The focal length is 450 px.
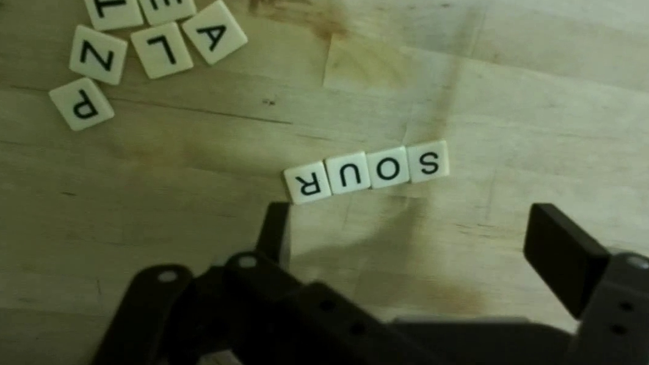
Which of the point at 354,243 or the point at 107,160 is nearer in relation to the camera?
the point at 107,160

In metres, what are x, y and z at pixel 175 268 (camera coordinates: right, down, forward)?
(-0.037, 0.021, 0.111)

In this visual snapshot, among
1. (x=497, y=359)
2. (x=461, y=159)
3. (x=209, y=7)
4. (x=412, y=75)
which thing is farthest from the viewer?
(x=461, y=159)

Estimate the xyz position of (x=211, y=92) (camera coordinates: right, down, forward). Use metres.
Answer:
(-0.048, -0.038, 0.188)

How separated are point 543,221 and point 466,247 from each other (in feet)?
0.299

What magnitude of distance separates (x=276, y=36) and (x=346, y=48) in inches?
1.15

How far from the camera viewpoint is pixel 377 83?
193 mm

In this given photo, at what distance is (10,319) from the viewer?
23.2 cm

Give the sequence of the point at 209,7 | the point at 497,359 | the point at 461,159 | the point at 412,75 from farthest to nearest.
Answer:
the point at 461,159, the point at 412,75, the point at 209,7, the point at 497,359

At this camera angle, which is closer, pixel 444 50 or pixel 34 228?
pixel 444 50

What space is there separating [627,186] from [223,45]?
0.688 ft

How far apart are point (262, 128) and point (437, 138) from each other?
0.080 meters

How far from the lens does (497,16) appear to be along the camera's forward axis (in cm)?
18.4

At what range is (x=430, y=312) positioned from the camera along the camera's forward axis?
256 mm

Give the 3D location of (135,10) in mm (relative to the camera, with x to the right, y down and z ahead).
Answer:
(-71, -65, 167)

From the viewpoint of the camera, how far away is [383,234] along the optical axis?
22.9cm

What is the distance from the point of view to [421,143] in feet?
0.677

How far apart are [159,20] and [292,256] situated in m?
0.125

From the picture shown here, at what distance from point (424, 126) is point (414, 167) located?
20mm

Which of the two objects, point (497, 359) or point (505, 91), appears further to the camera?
point (505, 91)

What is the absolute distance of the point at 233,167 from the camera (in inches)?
8.04

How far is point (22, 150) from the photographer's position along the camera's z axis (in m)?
0.192

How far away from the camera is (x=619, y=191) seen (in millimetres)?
231
